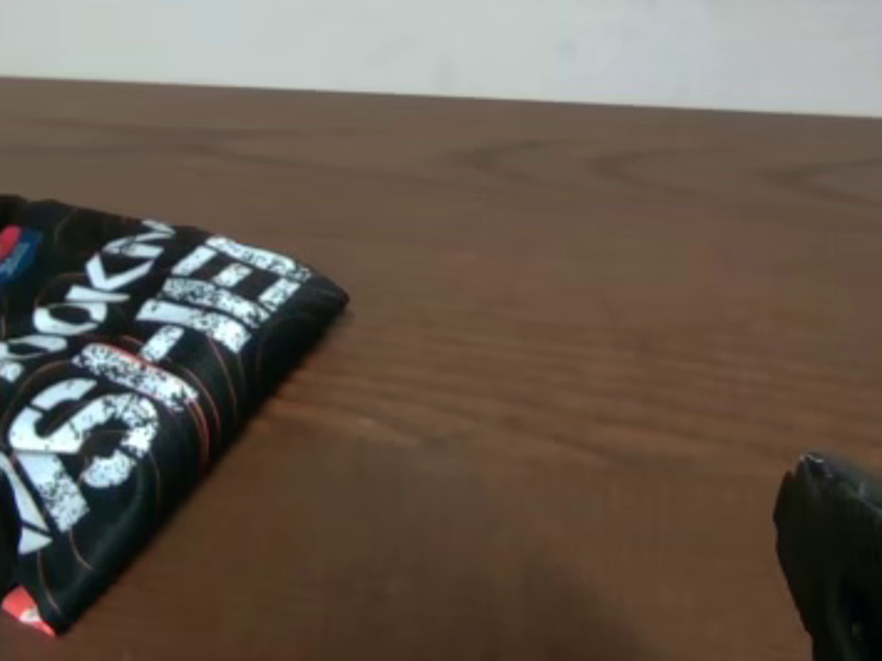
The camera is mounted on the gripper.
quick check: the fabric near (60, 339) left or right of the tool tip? That's left.
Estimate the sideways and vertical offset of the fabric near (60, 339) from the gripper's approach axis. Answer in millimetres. The gripper should go 137 mm left and 116 mm down.
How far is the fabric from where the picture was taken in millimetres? The fabric sits about 326 mm away.
